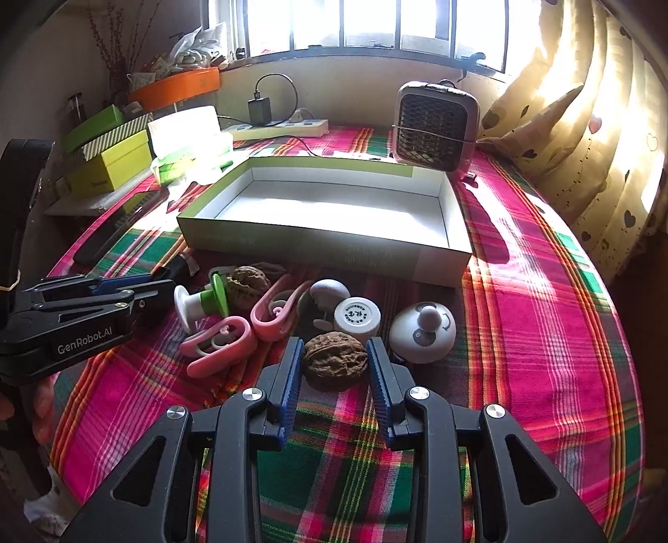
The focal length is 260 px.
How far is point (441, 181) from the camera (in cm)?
25.5
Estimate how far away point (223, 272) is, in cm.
18.0
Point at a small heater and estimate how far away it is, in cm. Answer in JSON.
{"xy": [434, 129], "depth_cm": 27.2}
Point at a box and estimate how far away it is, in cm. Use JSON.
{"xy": [383, 217], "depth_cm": 24.1}
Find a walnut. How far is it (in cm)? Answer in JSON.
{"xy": [335, 361], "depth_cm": 10.2}
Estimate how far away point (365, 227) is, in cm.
22.9
